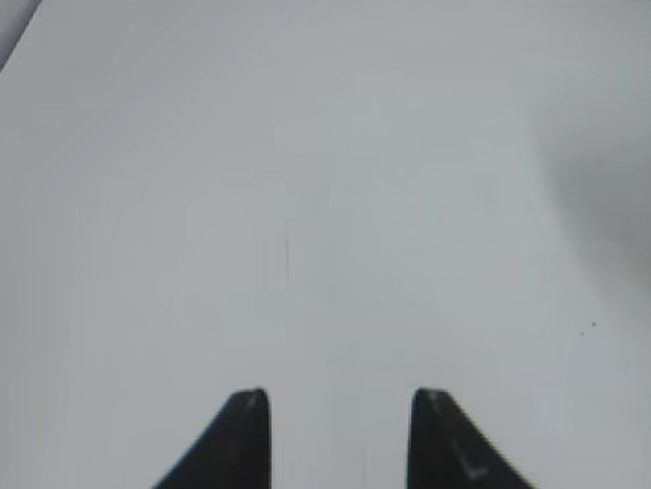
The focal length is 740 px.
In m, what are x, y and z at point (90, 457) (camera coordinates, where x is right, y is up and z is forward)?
(-0.121, -0.110, 0.386)

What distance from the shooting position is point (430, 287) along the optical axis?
0.466 m

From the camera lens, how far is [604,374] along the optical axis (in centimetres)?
42.3

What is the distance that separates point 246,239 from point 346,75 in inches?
8.03

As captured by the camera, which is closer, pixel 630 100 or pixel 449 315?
pixel 449 315

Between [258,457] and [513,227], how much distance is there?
16.82 inches

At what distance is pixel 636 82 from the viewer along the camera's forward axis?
62.1 centimetres

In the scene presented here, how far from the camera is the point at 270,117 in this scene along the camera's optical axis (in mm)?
585

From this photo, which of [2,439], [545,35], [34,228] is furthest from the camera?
[545,35]

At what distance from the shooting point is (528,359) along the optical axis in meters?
0.430

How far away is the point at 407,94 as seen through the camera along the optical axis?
1.996ft

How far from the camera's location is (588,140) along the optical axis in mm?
569

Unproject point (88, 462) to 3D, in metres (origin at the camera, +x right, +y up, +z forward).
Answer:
(-0.121, -0.112, 0.384)

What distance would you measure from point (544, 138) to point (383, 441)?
28.9 centimetres

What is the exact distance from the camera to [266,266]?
1.568 ft

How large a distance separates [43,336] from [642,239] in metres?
0.383

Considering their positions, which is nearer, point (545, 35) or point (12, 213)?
point (12, 213)

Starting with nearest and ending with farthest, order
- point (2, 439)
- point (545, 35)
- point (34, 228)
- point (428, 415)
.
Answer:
point (428, 415)
point (2, 439)
point (34, 228)
point (545, 35)

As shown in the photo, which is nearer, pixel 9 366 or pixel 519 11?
pixel 9 366

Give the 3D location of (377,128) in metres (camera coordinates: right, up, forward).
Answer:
(0.040, 0.090, 0.577)

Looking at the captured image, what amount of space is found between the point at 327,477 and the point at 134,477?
0.319 ft

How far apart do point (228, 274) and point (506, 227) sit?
189 mm

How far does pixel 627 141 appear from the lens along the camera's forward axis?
22.36 inches
